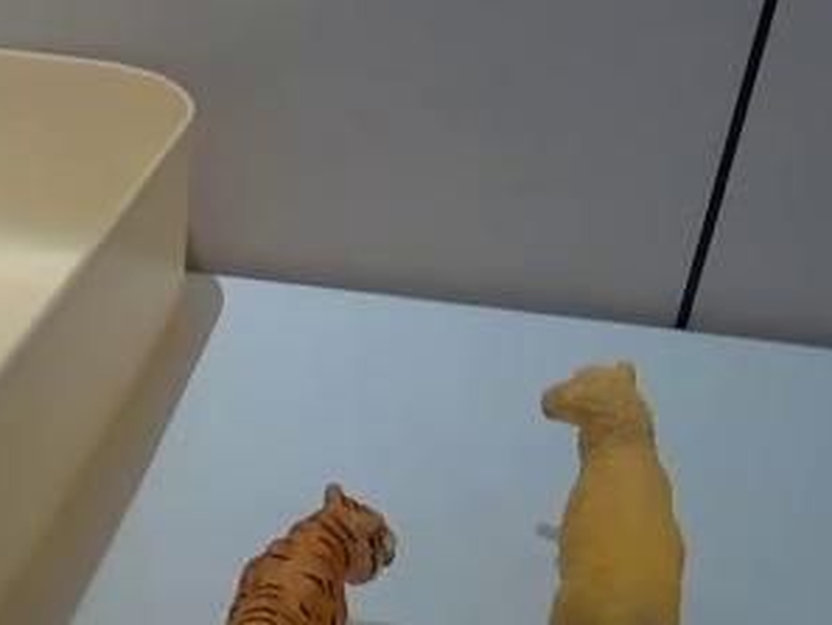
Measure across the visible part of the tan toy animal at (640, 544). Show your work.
Physical span ≈ 2.8 cm
Opposite edges: (562, 542), (683, 546)
Apparent span = √((683 − 562)² + (546 − 542)²) = 121 px
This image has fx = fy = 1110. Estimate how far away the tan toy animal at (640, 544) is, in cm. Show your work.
Depth = focal length × physical span / apparent span = 1110 × 2.8 / 121 = 25.7 cm
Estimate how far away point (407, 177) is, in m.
0.421
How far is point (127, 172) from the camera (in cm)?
41.6
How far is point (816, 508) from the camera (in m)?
0.353
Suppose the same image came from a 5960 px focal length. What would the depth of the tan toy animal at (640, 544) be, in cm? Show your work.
Depth = focal length × physical span / apparent span = 5960 × 2.8 / 121 = 137.9 cm
